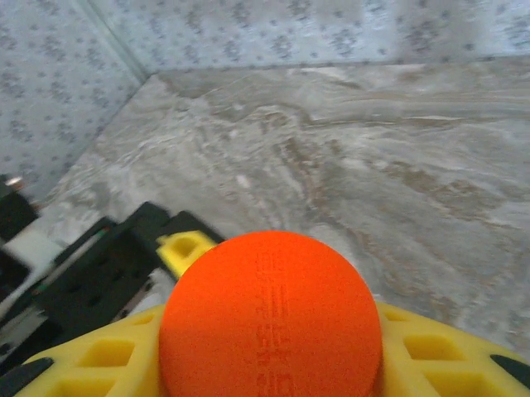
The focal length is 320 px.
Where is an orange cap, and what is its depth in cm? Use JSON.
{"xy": [271, 316], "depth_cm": 7.2}
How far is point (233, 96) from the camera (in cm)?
60.4
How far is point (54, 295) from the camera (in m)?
0.143
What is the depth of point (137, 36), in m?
0.738
